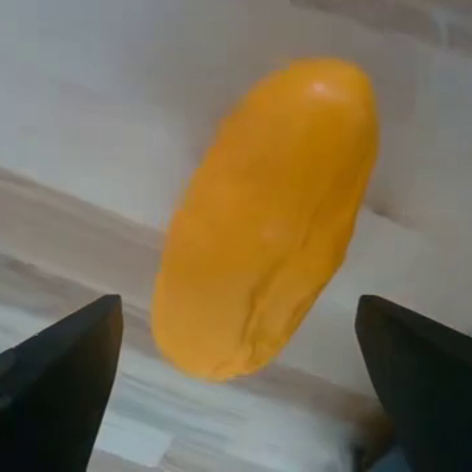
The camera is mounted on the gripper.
Before I do anything, I need to know how wide the long orange-yellow fruit is.
=> 4.7 cm, roughly.
How far does the long orange-yellow fruit lie from the point of view of this shot?
=> It's 10.6 cm away.
